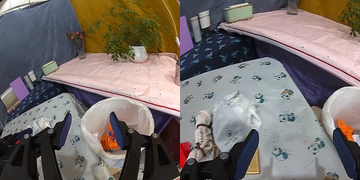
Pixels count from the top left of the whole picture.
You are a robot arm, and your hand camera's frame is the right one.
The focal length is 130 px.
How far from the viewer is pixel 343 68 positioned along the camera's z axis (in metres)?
0.343

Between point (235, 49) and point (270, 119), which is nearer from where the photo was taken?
point (270, 119)

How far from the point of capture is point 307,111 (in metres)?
0.282

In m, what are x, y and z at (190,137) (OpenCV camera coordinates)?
(-0.198, 0.108, 0.246)

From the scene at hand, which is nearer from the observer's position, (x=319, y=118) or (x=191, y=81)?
(x=319, y=118)

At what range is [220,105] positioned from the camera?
249 mm

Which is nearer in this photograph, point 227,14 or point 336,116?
point 336,116

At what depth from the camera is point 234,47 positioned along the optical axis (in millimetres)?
699

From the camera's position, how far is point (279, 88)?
0.344m

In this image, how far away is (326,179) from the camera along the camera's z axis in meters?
0.166

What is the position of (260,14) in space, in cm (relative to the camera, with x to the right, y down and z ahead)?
(-10.5, -61.4, 90.3)

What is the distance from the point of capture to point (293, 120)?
0.267 meters

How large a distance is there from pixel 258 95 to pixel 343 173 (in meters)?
0.268

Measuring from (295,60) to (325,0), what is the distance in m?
0.681

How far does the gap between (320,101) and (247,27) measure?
23.68 inches

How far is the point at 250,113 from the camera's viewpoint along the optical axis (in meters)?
0.257

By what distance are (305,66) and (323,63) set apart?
0.824ft
